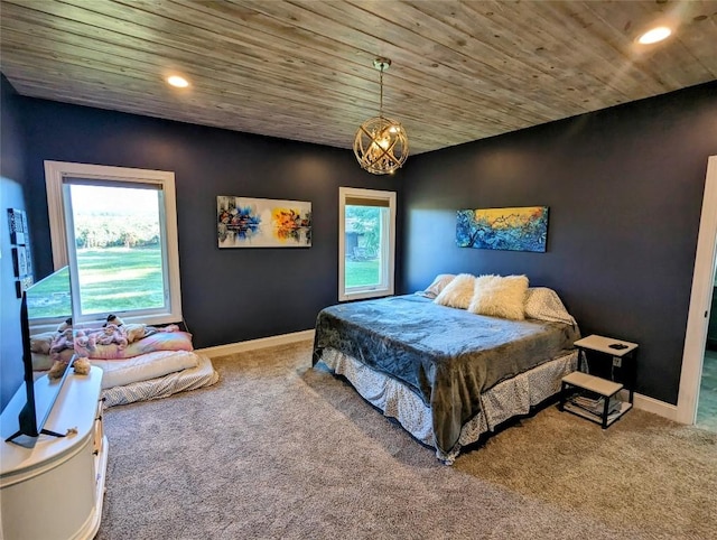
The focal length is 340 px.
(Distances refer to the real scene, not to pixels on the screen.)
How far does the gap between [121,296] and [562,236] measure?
14.7ft

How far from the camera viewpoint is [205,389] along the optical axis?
3.14 m

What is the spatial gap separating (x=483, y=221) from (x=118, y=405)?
160 inches

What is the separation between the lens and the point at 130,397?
2867 millimetres

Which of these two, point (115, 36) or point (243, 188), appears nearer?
point (115, 36)

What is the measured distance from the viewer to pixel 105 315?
340cm

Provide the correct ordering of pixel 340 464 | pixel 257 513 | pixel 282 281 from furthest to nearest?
pixel 282 281
pixel 340 464
pixel 257 513

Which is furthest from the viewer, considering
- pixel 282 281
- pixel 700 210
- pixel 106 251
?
pixel 282 281

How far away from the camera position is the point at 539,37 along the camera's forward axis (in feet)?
6.18

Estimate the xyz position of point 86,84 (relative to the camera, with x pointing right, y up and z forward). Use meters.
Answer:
(-2.06, 1.41, 2.60)

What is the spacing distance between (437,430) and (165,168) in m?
3.48

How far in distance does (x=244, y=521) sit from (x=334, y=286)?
3.27 metres

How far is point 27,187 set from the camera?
2859mm

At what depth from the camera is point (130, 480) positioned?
2.00 metres

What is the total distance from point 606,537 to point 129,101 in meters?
4.36

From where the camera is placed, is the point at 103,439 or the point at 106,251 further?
the point at 106,251

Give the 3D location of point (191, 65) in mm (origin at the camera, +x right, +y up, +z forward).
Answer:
(-1104, 1348, 2258)

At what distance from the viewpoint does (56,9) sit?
1706 millimetres

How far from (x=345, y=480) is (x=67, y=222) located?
10.7 feet

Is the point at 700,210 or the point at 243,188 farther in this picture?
the point at 243,188

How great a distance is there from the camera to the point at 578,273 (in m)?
3.29

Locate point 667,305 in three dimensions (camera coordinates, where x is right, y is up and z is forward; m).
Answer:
(2.46, -0.28, 2.73)

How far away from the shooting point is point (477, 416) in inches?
90.6
